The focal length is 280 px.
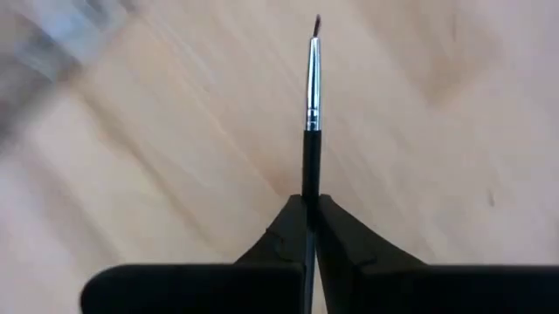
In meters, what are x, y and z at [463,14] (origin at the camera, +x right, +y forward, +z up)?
(0.090, 0.138, 0.071)

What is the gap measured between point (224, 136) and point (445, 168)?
114mm

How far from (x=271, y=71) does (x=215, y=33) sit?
1.38 inches

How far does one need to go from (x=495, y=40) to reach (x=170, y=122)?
0.553ft

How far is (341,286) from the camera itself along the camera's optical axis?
69mm

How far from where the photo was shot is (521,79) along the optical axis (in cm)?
13.9

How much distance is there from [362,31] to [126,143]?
0.444 feet

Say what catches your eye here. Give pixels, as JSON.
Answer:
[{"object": "brush", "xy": [312, 96]}]

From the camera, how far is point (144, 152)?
150 mm

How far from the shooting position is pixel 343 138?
144 mm

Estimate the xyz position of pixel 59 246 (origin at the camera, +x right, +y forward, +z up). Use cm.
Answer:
(-12.2, 15.5, -4.9)

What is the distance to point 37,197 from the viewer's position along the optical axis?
15.4 cm

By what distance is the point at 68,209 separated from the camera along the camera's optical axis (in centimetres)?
15.4

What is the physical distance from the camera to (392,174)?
14.4cm

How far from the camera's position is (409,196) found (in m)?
0.14
